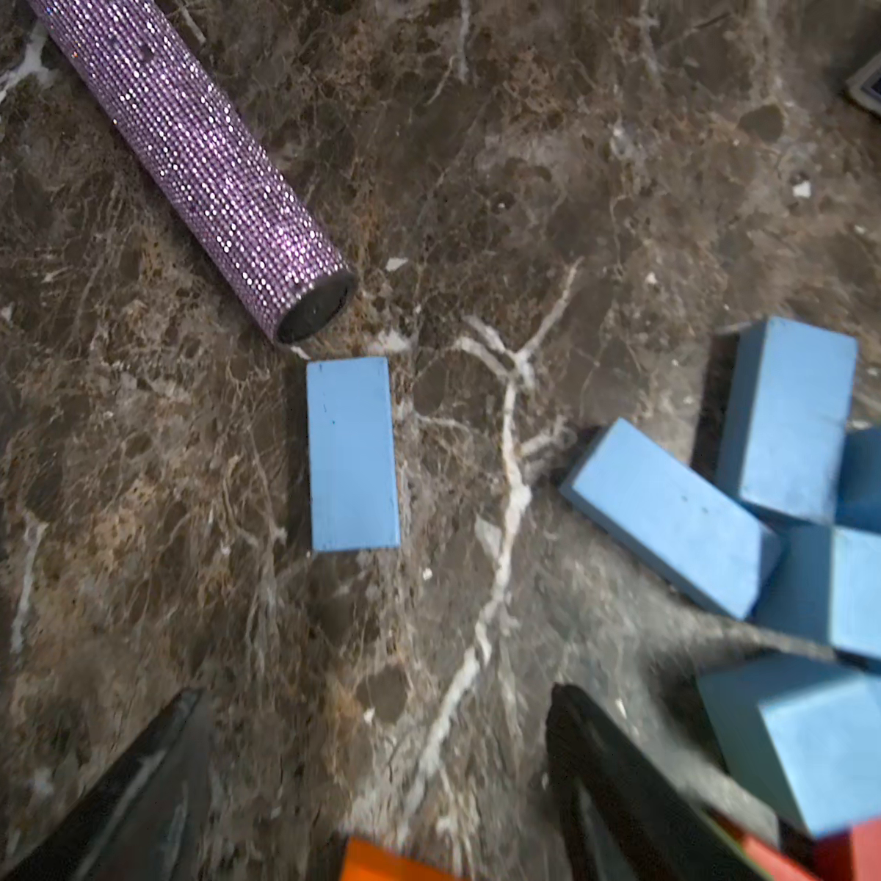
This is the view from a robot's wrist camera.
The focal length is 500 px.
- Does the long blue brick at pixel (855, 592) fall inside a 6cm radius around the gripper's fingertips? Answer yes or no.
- No.
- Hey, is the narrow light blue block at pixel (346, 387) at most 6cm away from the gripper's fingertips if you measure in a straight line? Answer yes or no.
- No.
